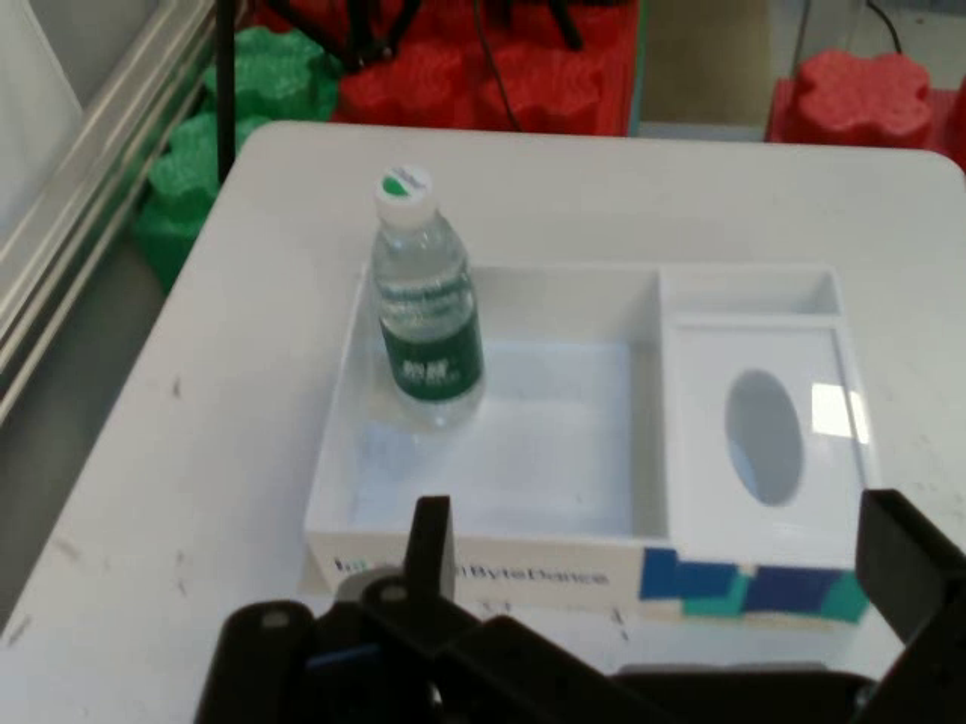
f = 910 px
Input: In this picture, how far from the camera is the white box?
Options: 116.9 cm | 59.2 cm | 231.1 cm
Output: 59.2 cm
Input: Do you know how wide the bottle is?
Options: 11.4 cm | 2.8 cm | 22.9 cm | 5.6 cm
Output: 5.6 cm
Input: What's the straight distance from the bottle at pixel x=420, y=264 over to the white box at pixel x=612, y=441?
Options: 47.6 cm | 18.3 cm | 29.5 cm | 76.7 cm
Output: 18.3 cm
